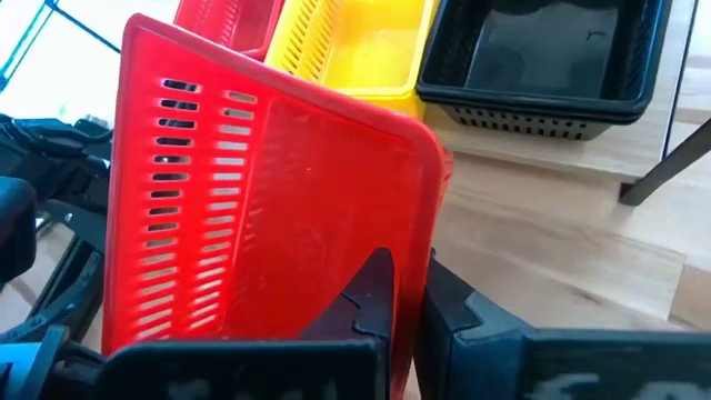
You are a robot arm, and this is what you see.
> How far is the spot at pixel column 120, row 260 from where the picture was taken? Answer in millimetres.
About 140 millimetres
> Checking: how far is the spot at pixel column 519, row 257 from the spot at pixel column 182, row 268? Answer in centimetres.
About 22.3 centimetres
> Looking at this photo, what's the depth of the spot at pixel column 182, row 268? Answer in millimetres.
About 159 millimetres
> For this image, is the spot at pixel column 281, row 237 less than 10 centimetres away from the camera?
No
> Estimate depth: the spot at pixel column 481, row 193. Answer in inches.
About 11.4 inches
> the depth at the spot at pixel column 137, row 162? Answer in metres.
About 0.140 metres
